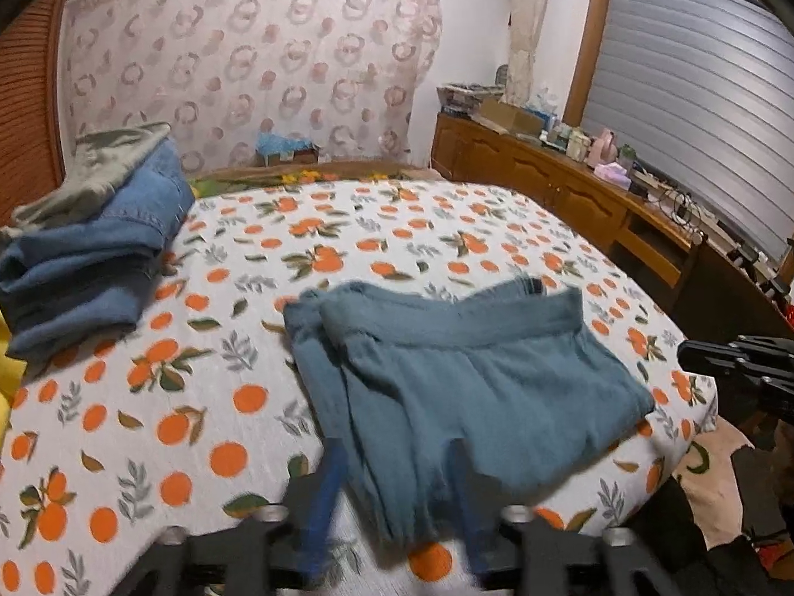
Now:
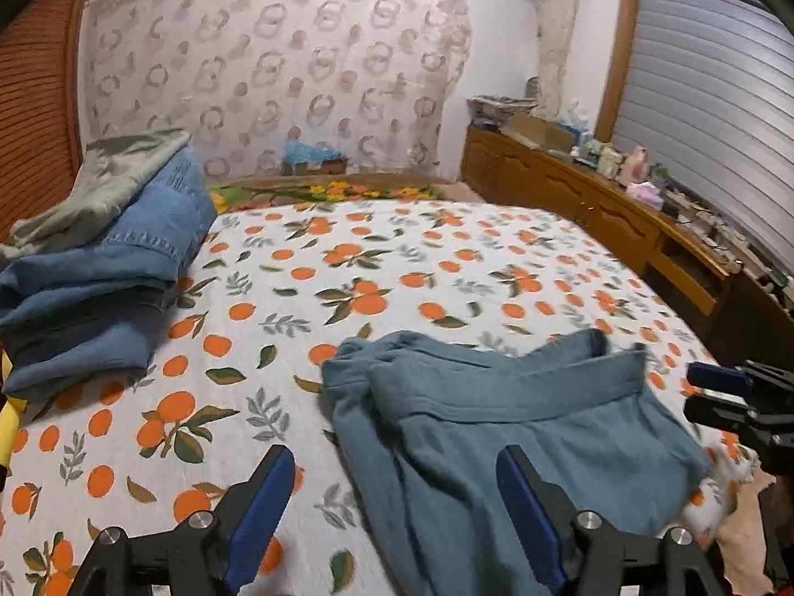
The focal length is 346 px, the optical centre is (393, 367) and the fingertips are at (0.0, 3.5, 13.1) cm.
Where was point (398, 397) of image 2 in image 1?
[342, 321]
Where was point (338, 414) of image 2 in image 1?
[296, 343]
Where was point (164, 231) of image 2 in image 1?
[152, 208]
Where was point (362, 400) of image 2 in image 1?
[315, 331]
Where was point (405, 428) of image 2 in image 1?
[348, 344]
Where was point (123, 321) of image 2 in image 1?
[116, 285]
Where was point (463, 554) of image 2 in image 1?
[397, 445]
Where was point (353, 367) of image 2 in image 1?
[308, 305]
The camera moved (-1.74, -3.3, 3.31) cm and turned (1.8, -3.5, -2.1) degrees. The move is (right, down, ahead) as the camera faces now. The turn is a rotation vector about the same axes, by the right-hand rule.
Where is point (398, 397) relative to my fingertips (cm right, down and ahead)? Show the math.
In image 1: (342, 321)
Lens distortion: small
Without the rotation = (342, 321) rotated by (-1.8, 3.5, 2.1) degrees = (365, 331)
Disparity in y = 331 - 397 = -66 px
Pixels from centre = 331 - 367 = -36 px
Depth = (focal length × move down - pixels from centre × move ahead) / disparity = (346 × (-3.3) - (-36) × 3.31) / (-66) = (-1141.8 - (-119.16)) / (-66) = -1022.64 / (-66) = 15.5 cm
Right of the camera = (x - centre x) × depth / focal length = (398 - 393) × 15.5 / 346 = 0.2 cm
Down from the camera = (y - centre y) × depth / focal length = (397 - 367) × 15.5 / 346 = 1.3 cm
From the fingertips = (right, down, depth) - fingertips = (0.2, 1.3, 15.5) - (0.0, 3.5, 13.1) = (0.2, -2.2, 2.4) cm
Is that point where the fingertips would close? no
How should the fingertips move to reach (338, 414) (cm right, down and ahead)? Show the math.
In image 1: (296, 343)
Lens distortion: small
Without the rotation = (296, 343) rotated by (-1.8, 3.5, 2.1) degrees = (319, 351)
Disparity in y = 351 - 414 = -63 px
Pixels from centre = 351 - 367 = -16 px
Depth = (focal length × move down - pixels from centre × move ahead) / disparity = (346 × (-3.3) - (-16) × 3.31) / (-63) = (-1141.8 - (-52.96)) / (-63) = -1088.84 / (-63) = 17.3 cm
Right of the camera = (x - centre x) × depth / focal length = (338 - 393) × 17.3 / 346 = -2.8 cm
Down from the camera = (y - centre y) × depth / focal length = (414 - 367) × 17.3 / 346 = 2.4 cm
From the fingertips = (right, down, depth) - fingertips = (-2.8, 2.4, 17.3) - (0.0, 3.5, 13.1) = (-2.8, -1.1, 4.2) cm
Is that point where the fingertips would close? no
